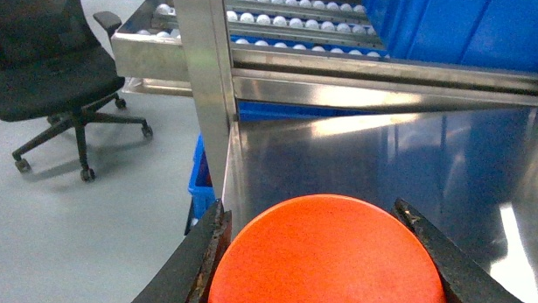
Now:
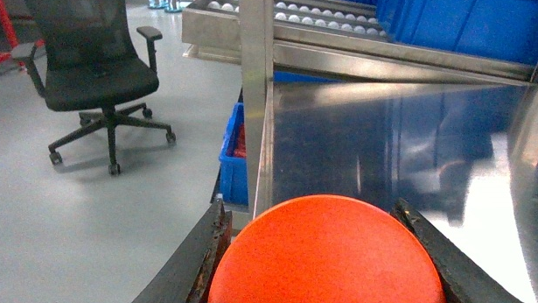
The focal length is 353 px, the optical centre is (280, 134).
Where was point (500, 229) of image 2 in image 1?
out of view
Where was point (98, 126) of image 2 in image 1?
[66, 127]
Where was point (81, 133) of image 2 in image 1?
[48, 136]
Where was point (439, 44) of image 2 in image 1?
[442, 54]
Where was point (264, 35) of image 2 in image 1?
[219, 68]
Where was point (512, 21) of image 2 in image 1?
[534, 23]
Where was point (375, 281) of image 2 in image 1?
on the gripper
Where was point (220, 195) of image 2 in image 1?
[196, 220]
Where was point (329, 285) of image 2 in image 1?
moved
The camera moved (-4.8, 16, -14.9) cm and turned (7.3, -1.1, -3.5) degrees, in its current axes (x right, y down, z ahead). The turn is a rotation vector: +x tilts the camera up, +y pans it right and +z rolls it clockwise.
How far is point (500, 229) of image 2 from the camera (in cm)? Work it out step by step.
Match in image 1: out of view, so can't triangulate
Depth by eye: about 37.9 cm
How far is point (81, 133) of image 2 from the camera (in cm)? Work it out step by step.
Match in image 1: (48, 136)
Lens distortion: small
Corrected for the turn = (48, 136) rotated by (-7.3, 1.1, 3.5) degrees = (55, 167)
Parallax in y = 167 - 133 = 34 px
Pixels from centre = 167 - 134 = 33 px
Depth = (focal length * move down - pixels from centre * move ahead) / parallax = (353 * 16 - 33 * (-14.9)) / 34 = (5648 - (-491.7)) / 34 = 6139.7 / 34 = 180.6 cm
